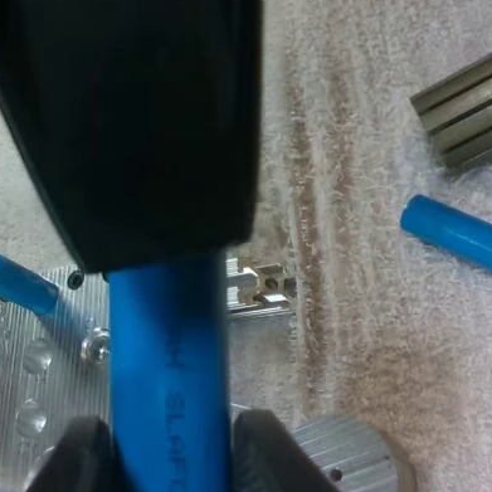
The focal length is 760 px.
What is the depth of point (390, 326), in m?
0.349
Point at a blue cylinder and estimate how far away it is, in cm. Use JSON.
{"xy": [433, 222], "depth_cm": 34.0}
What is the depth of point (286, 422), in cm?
35.8
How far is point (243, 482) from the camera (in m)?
0.088
